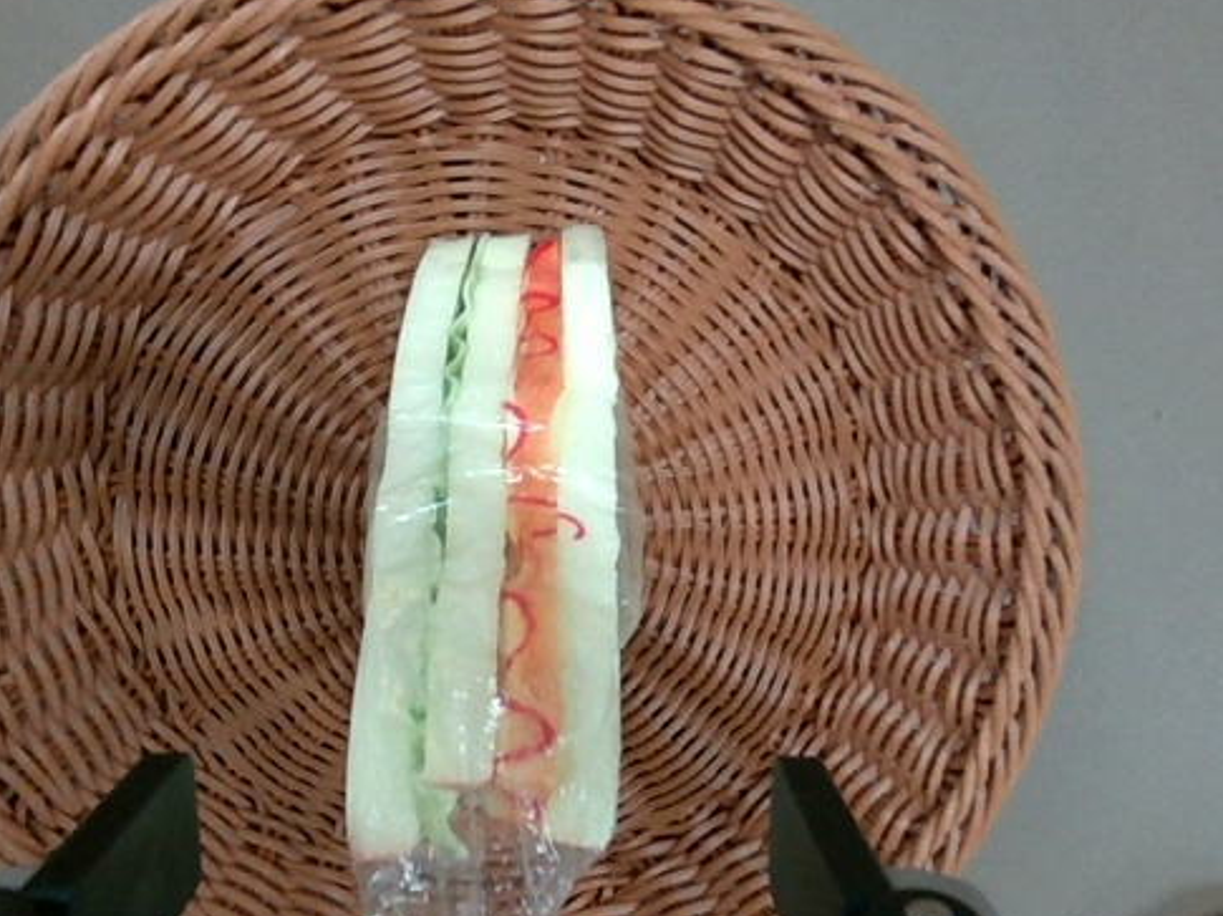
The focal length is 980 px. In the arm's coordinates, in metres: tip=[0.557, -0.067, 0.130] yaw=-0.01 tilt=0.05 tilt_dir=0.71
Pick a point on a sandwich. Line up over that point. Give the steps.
Sandwich: pixel (498, 558)
Going straight down, the gripper lands at: (492, 755)
Error right in the image: about 0.002 m
Error up in the image: about 0.029 m
Image right, in the arm's axes = (cos(yaw), sin(yaw)) = (cos(-0.01), sin(-0.01)) = (1.000, -0.010)
Image up, in the arm's axes = (-sin(yaw), cos(yaw)) = (0.010, 1.000)
Move = error right * image right + error up * image up = 0.002 * (1.000, -0.010) + 0.029 * (0.010, 1.000) = (0.002, 0.029) m
Target = tip + move = (0.557, -0.067) + (0.002, 0.029) = (0.559, -0.038) m
Distance to move = sqrt(0.002^2 + 0.029^2) = 0.029 m
Lined up to begin with (within 0.02 m)? 0.029 >= 0.02, so no
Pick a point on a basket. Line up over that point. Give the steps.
Basket: pixel (104, 394)
Going straight down, the gripper lands at: (492, 755)
Error right in the image: about -0.109 m
Error up in the image: about 0.057 m
Image right, in the arm's axes = (cos(yaw), sin(yaw)) = (cos(-0.01), sin(-0.01)) = (1.000, -0.010)
Image up, in the arm's axes = (-sin(yaw), cos(yaw)) = (0.010, 1.000)
Move = error right * image right + error up * image up = -0.109 * (1.000, -0.010) + 0.057 * (0.010, 1.000) = (-0.108, 0.058) m
Target = tip + move = (0.557, -0.067) + (-0.108, 0.058) = (0.449, -0.009) m
Distance to move = sqrt((-0.108)^2 + 0.058^2) = 0.123 m
Lined up to begin with (within 0.02 m)? 0.123 >= 0.02, so no
